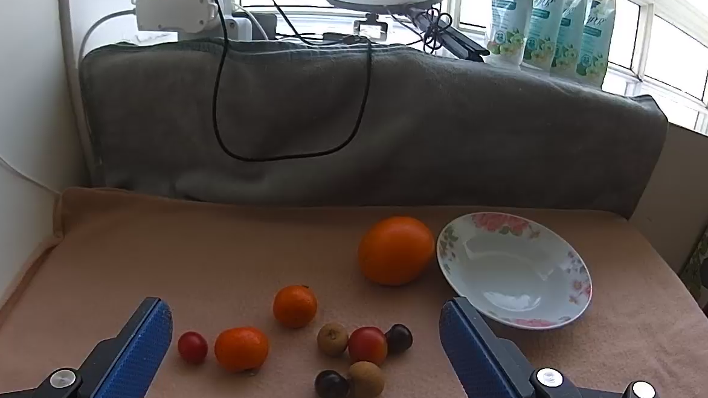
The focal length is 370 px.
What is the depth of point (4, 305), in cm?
27.3
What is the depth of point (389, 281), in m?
0.333
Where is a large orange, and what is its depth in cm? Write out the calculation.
Pixel: (396, 249)
Edge pixels: (395, 215), (395, 285)
Apparent size = 285 - 215 = 70 px
Physical size ~ 6.6 cm
Depth = focal length * physical size / apparent size = 370 * 6.6 / 70 = 34.9 cm
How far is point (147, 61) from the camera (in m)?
0.372
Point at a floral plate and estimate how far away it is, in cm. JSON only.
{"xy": [516, 269], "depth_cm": 35.5}
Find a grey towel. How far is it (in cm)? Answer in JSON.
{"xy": [434, 124], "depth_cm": 37.4}
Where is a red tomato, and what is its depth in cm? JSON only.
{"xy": [368, 345], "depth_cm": 26.4}
